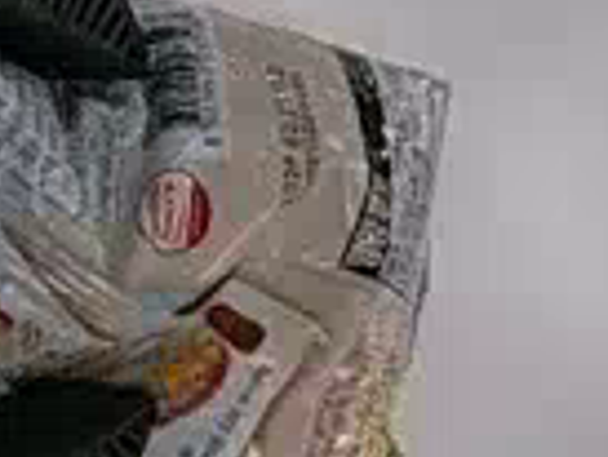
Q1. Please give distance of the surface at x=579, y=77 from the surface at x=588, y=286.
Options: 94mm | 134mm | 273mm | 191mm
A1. 94mm

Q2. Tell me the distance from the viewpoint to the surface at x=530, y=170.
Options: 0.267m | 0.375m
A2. 0.375m

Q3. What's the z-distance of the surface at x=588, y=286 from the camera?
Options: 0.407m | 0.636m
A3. 0.407m

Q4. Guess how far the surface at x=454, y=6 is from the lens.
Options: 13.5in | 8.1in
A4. 13.5in

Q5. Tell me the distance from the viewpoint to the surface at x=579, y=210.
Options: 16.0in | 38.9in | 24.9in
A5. 16.0in

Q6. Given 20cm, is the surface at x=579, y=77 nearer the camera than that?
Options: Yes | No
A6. No

